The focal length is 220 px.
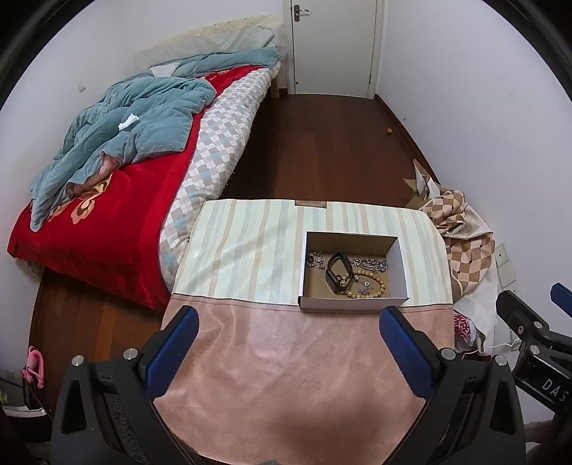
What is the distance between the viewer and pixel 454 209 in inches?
26.02

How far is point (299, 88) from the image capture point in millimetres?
1877

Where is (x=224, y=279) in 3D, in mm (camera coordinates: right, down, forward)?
(-122, 70, 408)

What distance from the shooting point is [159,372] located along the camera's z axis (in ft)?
0.211

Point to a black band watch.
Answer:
[338, 269]

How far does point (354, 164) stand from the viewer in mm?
1263

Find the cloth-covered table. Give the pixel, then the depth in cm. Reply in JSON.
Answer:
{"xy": [250, 258], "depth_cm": 43.0}

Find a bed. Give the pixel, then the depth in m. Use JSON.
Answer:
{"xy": [118, 186], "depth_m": 0.508}

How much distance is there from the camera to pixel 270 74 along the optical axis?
1187 mm

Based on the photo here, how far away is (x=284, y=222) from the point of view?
473 millimetres

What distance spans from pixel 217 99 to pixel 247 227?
0.760 m

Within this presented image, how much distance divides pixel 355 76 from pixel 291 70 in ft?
2.156

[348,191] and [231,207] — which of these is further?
[348,191]

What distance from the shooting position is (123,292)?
54.1 centimetres

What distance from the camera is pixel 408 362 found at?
7.4 cm

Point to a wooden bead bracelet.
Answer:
(371,284)

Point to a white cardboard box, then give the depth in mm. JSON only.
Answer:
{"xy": [397, 259], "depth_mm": 357}

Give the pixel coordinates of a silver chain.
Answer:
(371,264)

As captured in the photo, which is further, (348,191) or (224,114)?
(348,191)

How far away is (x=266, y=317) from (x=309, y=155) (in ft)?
3.872

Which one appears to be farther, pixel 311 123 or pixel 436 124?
pixel 311 123

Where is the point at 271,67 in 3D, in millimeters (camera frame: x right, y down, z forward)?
(-118, -1297, 1230)

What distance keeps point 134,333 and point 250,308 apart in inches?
30.82
